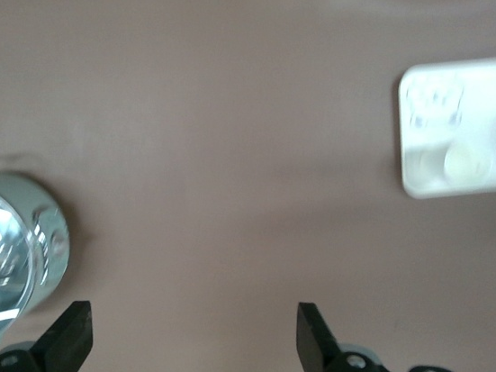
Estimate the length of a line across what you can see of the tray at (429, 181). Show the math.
Actual span ~ 23.6 cm
Edge pixels: (448, 62), (453, 195)
Span in the image = sqrt((453 - 448)**2 + (195 - 62)**2) = 133 px
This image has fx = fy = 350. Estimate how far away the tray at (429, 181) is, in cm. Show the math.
Depth = focal length * actual span / span in the image = 350 * 23.6 / 133 = 62.1 cm
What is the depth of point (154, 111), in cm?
60.9
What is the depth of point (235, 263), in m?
0.639
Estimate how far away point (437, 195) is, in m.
0.636
